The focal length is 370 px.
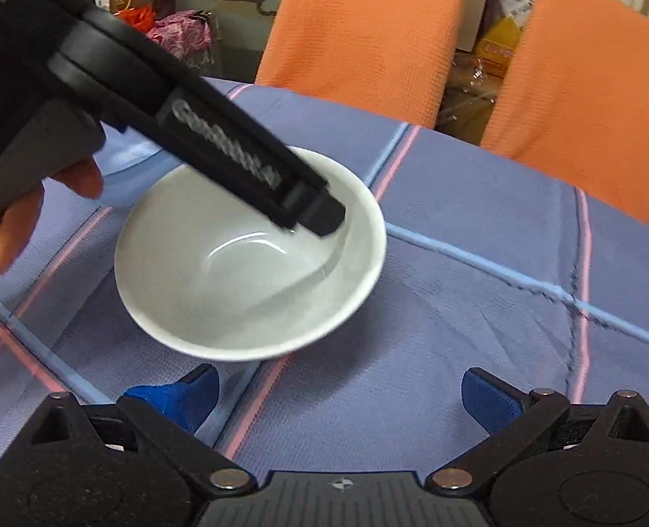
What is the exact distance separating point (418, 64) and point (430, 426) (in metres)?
0.617

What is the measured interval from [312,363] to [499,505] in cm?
13.3

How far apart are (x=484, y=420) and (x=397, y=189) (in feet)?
0.552

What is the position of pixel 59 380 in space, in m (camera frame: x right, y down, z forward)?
(-0.141, 0.060, 0.158)

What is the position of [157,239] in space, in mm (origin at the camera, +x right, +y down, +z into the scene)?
(-78, -11, 167)

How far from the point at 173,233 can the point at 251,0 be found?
4.597 ft

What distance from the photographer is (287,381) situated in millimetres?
168

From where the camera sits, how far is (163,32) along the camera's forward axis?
1024mm

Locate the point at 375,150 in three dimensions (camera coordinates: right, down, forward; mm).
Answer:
(37, -83, 269)

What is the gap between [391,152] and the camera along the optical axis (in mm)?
268

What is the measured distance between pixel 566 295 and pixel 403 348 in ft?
0.368

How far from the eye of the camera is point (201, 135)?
101mm

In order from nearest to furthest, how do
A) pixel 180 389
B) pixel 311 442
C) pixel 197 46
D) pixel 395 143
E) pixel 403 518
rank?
pixel 403 518, pixel 180 389, pixel 311 442, pixel 395 143, pixel 197 46

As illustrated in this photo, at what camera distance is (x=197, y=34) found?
1.131 metres

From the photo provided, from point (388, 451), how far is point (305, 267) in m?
0.098

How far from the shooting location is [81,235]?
0.217m

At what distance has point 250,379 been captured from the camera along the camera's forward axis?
16.7 cm

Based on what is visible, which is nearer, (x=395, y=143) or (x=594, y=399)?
(x=594, y=399)

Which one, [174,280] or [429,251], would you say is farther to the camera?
[429,251]

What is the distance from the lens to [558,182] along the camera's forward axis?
260 millimetres

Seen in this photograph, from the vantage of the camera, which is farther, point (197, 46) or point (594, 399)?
point (197, 46)

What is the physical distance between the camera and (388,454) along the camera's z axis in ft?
0.484

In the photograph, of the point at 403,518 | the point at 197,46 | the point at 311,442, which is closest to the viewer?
the point at 403,518
